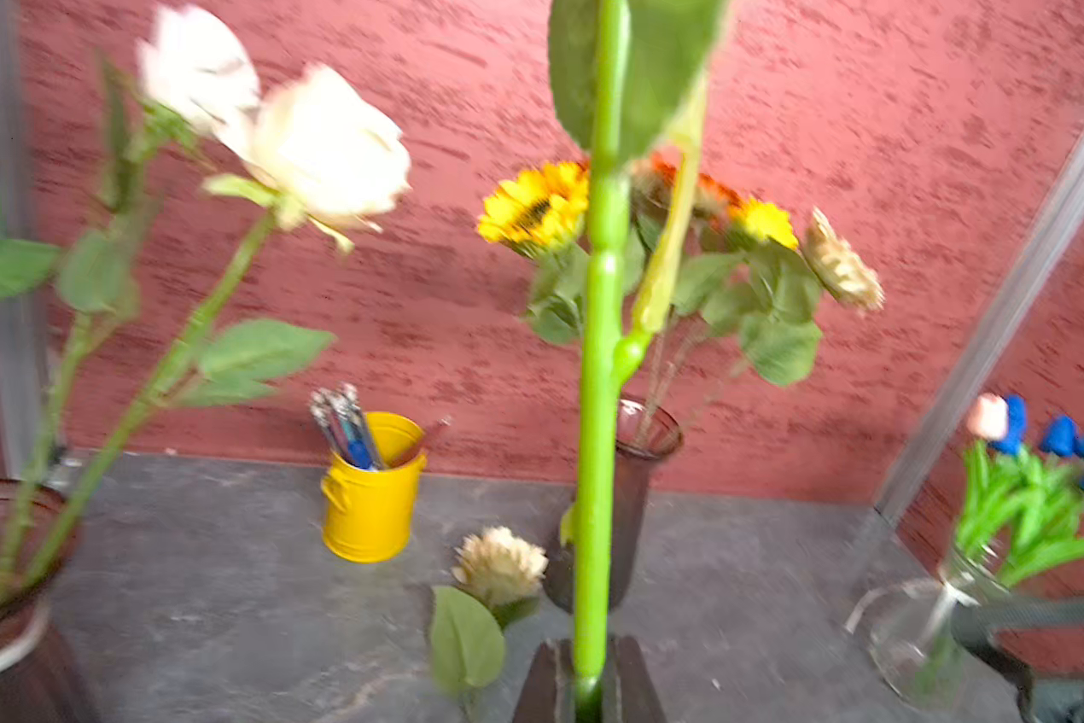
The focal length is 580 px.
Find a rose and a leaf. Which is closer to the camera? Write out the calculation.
Rose: at (323, 146), depth: about 24.9 cm
Leaf: at (466, 637), depth: about 52.7 cm
Depths: 24.9 < 52.7
Closer: rose
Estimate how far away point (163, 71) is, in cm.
32.8
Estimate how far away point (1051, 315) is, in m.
0.82
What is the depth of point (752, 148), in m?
0.67
